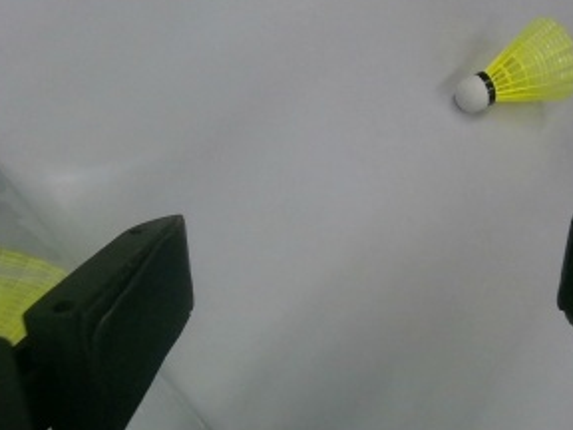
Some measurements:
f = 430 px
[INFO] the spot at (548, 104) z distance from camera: 33.4 centimeters
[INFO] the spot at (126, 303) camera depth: 7.0 centimeters
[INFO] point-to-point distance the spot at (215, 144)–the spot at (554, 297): 25.7 centimeters
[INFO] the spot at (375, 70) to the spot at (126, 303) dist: 29.1 centimeters
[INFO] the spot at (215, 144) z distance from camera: 28.3 centimeters
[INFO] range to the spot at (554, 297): 28.8 centimeters
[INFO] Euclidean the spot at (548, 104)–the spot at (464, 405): 24.7 centimeters
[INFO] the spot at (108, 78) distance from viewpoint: 28.4 centimeters
